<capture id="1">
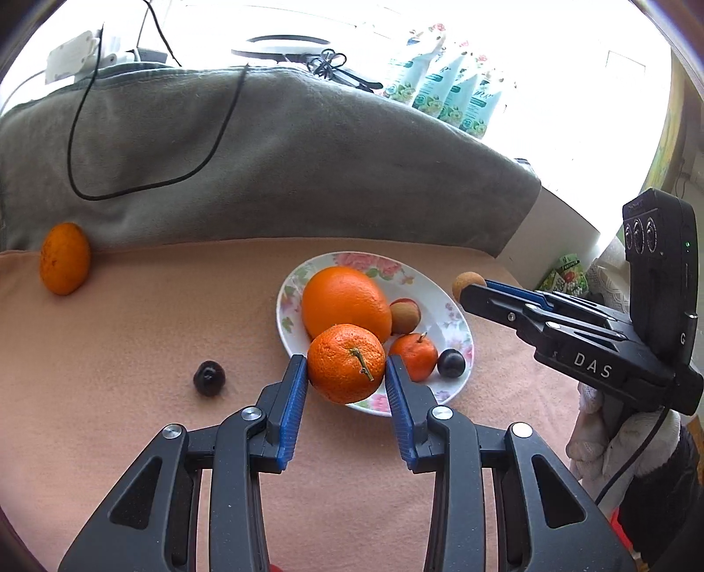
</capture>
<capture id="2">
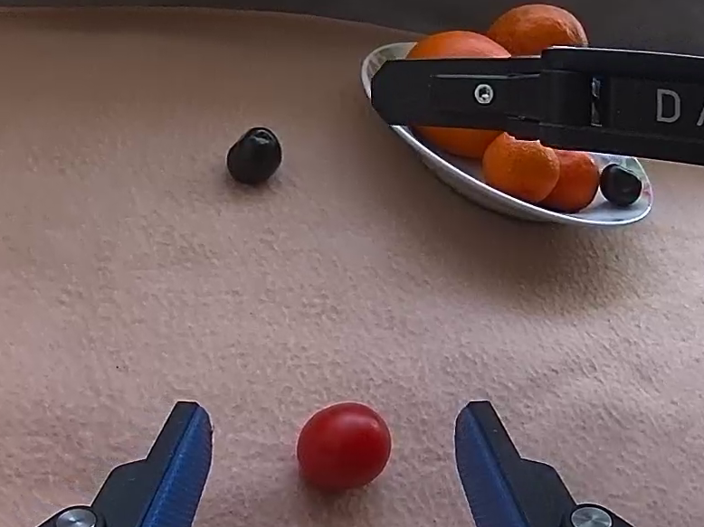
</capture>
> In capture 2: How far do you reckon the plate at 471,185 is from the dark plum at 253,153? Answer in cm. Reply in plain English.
Just about 9.4 centimetres.
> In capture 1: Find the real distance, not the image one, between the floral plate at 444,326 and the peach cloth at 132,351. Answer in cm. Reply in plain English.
About 28.4 centimetres.
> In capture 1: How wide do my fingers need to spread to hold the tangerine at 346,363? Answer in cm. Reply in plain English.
It's about 3.4 centimetres across.
